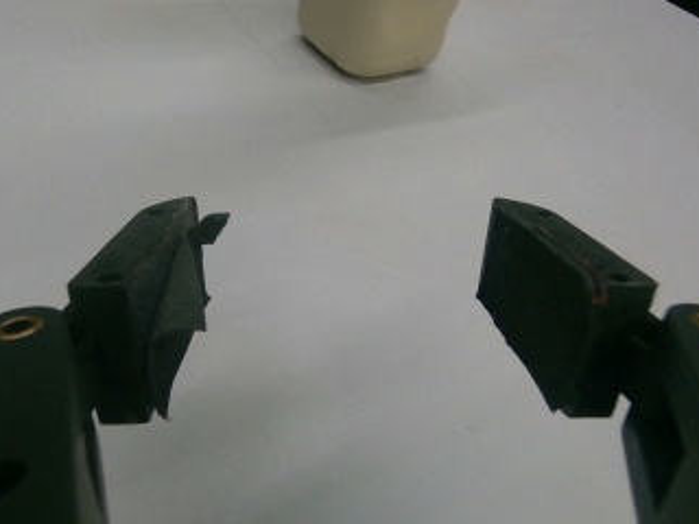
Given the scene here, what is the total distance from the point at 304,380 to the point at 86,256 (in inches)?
3.75

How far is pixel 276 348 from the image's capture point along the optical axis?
16.7 cm

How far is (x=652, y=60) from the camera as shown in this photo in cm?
44.3

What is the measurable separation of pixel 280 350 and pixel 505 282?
9.0 centimetres

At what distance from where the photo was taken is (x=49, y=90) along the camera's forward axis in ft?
0.77

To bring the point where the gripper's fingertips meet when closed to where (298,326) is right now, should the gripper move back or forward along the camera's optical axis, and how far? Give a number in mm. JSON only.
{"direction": "forward", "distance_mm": 67}

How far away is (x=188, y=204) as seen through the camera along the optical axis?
4.13 inches

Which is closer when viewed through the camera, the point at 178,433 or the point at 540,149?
the point at 178,433

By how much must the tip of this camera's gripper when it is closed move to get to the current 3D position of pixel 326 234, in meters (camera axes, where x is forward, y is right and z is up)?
(0.101, -0.009, 0.007)

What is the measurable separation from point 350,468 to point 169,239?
9.5cm

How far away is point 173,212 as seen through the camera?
3.85 inches

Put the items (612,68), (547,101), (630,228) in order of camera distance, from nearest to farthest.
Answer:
(630,228)
(547,101)
(612,68)

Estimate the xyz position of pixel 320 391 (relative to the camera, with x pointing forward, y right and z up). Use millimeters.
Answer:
(160, -10, -44)

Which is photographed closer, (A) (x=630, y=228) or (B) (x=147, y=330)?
(B) (x=147, y=330)

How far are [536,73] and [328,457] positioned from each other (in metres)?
0.34

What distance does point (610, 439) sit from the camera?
0.570 feet

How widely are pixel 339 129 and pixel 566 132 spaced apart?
0.520 feet

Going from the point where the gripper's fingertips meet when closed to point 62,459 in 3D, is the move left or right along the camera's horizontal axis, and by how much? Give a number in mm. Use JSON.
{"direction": "left", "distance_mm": 29}

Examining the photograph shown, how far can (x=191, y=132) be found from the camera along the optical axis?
0.24 metres

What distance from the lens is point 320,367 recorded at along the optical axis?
16.6 cm

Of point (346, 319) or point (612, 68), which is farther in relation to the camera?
point (612, 68)

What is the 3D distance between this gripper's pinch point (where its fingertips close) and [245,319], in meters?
0.08

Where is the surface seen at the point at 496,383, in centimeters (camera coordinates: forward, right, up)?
(17.8, 5.4, -4.5)

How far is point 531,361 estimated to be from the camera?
9.6 centimetres

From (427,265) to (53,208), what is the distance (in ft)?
0.52

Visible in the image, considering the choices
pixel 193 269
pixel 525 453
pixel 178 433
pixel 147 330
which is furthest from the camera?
pixel 525 453

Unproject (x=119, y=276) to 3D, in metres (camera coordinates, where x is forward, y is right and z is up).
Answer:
(0.074, -0.037, -0.002)
